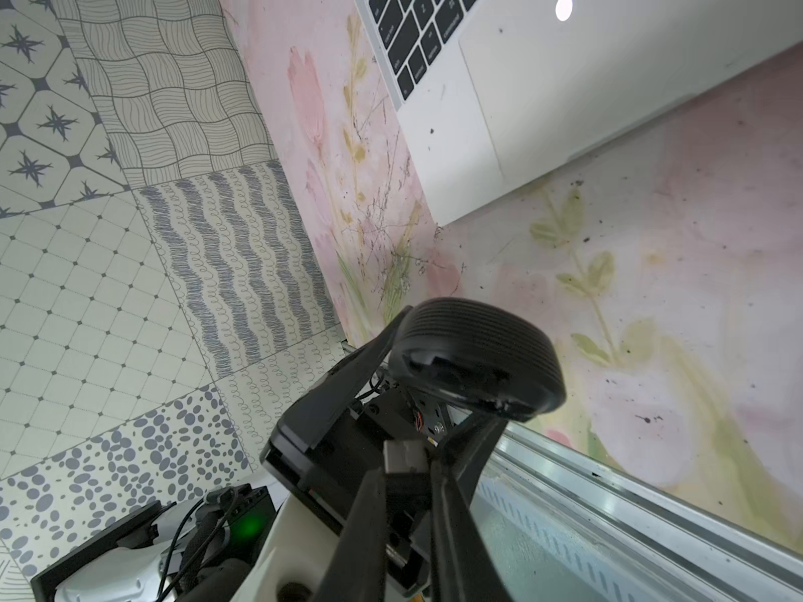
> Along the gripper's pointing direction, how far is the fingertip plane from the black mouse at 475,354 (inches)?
0.7 inches
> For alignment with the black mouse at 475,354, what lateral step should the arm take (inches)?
0.8 inches to the right
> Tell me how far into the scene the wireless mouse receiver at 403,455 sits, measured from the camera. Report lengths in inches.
3.7 inches
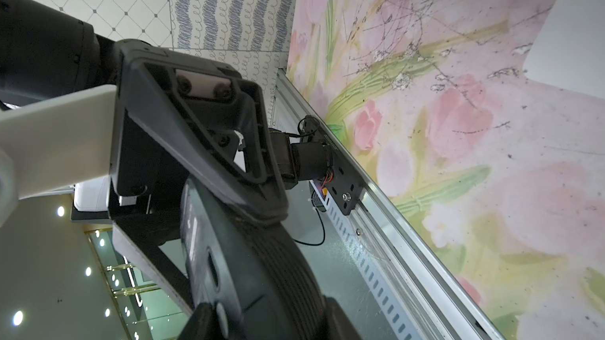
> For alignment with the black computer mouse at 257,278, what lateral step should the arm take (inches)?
0.1 inches to the left
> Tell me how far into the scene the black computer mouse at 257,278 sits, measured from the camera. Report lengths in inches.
3.0 inches
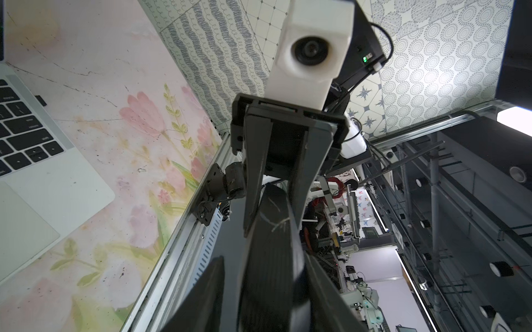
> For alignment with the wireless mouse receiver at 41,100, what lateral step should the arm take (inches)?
12.5 inches to the left
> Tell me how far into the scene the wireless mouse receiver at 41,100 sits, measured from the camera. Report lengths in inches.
10.5 inches
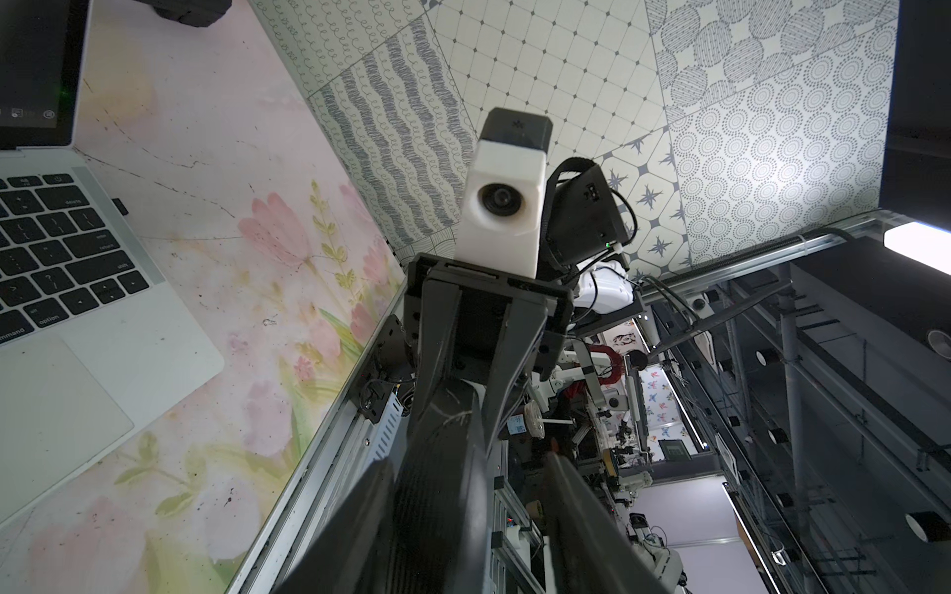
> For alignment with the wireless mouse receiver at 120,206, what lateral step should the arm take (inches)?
12.4 inches to the left
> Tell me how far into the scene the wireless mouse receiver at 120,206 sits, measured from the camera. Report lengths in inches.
11.9 inches
